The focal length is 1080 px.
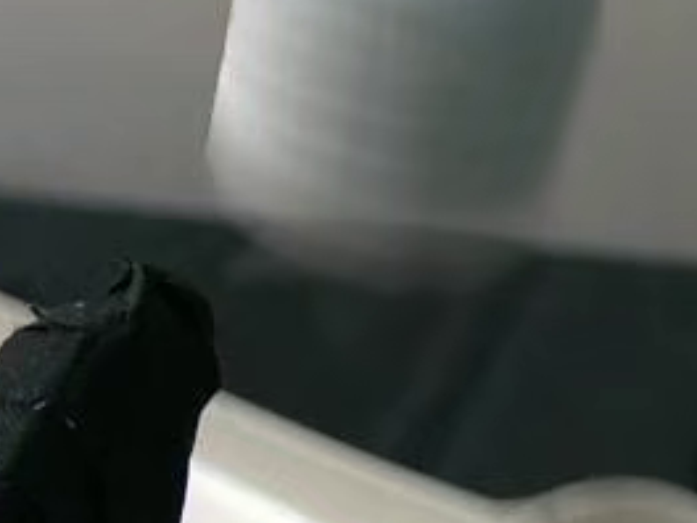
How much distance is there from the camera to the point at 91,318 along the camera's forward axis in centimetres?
8.9

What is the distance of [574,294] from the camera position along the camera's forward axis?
0.37m

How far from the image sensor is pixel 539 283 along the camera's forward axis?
15.06 inches

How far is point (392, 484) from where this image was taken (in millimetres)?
274

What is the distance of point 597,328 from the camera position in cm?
35.6

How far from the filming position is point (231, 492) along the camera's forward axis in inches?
12.38
